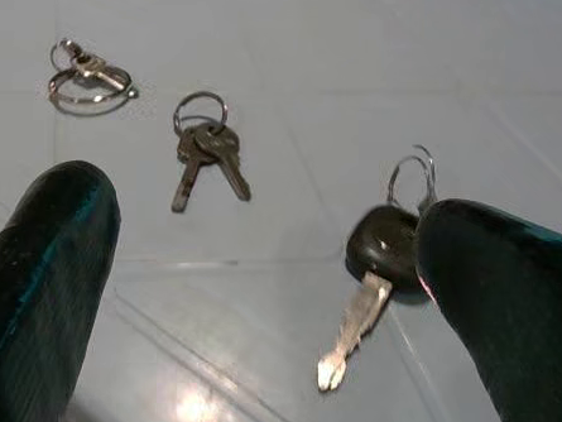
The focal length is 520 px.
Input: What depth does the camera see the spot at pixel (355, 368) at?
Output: 179 mm
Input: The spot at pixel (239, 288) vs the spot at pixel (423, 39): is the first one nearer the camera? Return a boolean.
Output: true
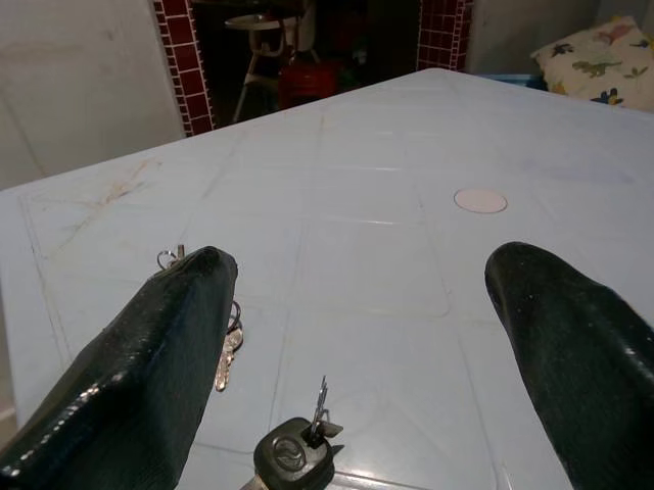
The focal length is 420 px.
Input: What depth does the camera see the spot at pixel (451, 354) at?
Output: 260 mm
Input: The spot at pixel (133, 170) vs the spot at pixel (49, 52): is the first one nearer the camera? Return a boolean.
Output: true
